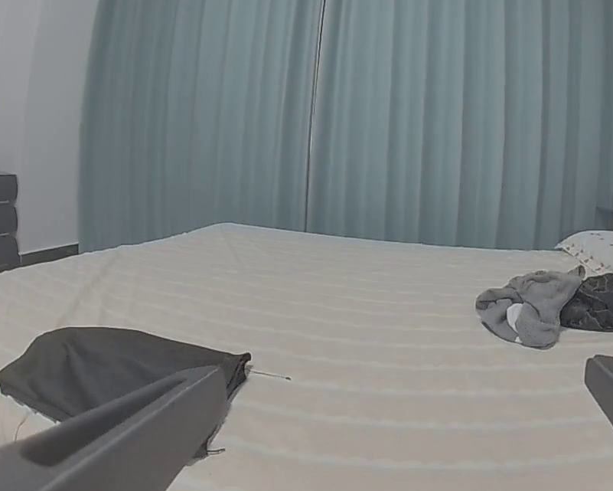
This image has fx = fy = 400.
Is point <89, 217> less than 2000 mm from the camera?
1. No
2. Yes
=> 1. No
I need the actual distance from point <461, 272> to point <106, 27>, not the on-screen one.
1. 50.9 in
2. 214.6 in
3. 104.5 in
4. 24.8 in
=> 3. 104.5 in
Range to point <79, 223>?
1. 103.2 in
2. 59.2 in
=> 1. 103.2 in
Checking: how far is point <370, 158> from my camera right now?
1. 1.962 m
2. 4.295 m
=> 1. 1.962 m
